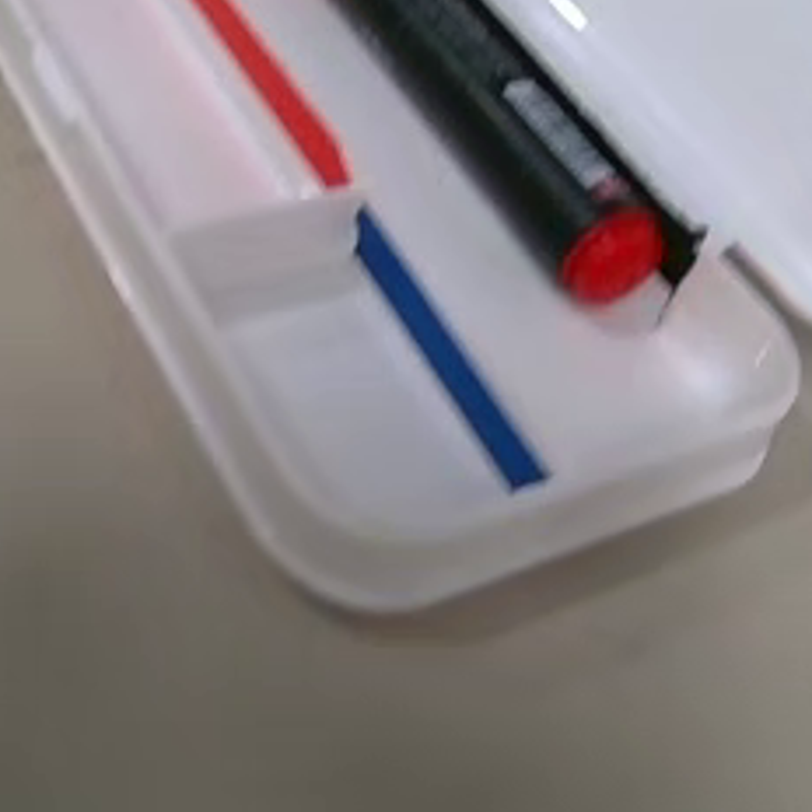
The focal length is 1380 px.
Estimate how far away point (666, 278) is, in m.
0.227
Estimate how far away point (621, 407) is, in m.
0.217
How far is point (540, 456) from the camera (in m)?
0.205
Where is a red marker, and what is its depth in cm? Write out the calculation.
Position in the image: (579, 211)
Edge pixels: (421, 101), (504, 32)
Size in the image = √((504 - 421)² + (101 - 32)²) = 108 px
Actual size ≈ 1.9 cm
Depth = focal length × actual size / size in the image = 1380 × 1.9 / 108 = 24.3 cm
